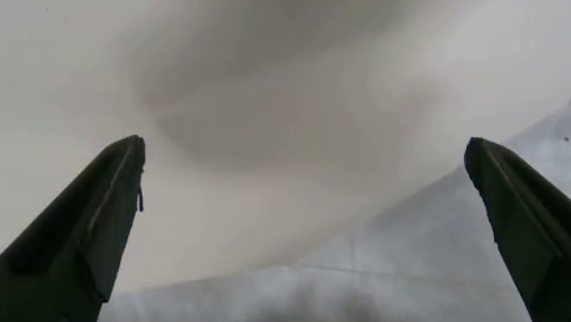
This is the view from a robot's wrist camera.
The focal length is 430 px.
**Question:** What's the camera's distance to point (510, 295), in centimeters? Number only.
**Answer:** 59.5

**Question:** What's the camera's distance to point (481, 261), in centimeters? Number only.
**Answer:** 61.9

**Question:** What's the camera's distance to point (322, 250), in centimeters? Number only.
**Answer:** 72.1

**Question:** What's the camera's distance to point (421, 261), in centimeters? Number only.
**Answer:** 65.2

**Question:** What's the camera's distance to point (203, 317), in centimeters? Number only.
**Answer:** 80.1

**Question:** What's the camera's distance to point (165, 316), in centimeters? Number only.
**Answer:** 83.7

